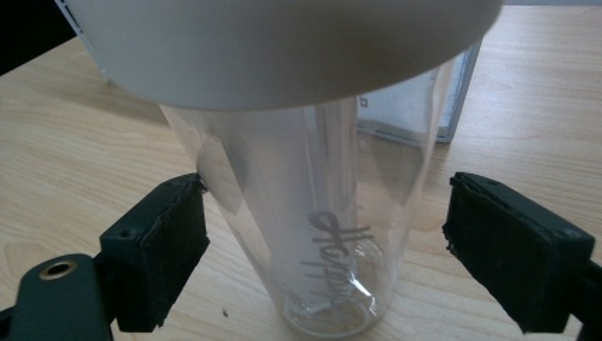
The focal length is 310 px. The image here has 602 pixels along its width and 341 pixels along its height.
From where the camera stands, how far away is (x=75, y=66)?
43.6 cm

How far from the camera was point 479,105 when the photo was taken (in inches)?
10.30

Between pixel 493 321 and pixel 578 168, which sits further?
pixel 578 168

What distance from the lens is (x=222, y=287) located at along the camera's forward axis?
0.599 ft

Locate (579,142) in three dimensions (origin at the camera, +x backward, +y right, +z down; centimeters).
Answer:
(-22.0, 20.2, -2.1)

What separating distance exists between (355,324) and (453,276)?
6.5 cm

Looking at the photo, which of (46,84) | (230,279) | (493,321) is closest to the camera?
(493,321)

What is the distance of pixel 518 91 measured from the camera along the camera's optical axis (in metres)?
0.27

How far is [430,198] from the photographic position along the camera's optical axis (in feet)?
0.68

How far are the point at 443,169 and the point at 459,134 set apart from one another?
0.04m

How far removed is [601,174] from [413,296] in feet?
0.51

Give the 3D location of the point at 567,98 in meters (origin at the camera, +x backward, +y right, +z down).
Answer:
(-0.253, 0.221, -0.060)

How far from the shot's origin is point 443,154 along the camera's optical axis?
0.759ft

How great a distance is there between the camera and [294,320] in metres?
0.16

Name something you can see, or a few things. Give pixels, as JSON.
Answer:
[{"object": "tumbler", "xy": [313, 235]}]

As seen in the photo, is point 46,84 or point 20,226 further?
point 46,84

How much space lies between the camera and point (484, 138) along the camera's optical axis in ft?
0.78

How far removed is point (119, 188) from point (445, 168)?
0.25 m
